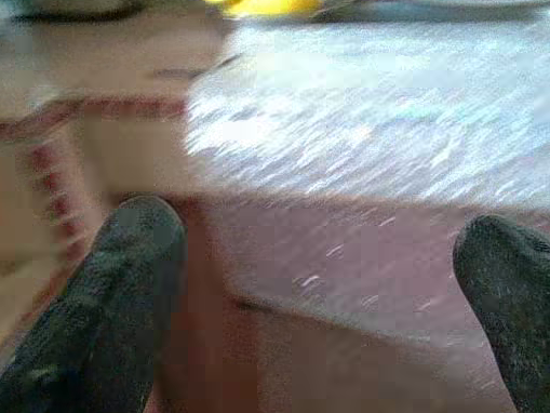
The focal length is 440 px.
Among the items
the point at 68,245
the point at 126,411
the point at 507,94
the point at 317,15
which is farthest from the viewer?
the point at 317,15

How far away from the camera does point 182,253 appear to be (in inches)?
3.91

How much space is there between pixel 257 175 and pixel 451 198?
0.139 m

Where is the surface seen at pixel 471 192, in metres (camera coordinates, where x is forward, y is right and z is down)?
(0.294, 0.136, -0.009)

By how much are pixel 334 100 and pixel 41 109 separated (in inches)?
7.87

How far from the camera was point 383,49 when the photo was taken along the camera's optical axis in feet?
1.164

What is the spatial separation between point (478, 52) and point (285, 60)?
0.153 m

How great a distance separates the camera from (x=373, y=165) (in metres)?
0.297

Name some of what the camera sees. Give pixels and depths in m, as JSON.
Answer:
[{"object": "bubble wrap", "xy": [400, 123], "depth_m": 0.283}]

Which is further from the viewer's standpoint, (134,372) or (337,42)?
(337,42)

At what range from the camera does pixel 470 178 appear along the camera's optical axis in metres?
0.287

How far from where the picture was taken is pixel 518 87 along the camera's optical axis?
28.7cm

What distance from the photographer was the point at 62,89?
33.6 centimetres

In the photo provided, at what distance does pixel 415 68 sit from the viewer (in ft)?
1.039

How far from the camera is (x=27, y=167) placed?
0.317 m

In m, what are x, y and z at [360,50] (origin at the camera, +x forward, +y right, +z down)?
(0.354, 0.070, -0.128)

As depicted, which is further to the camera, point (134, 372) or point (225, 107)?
point (225, 107)

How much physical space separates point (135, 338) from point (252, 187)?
26.2 centimetres
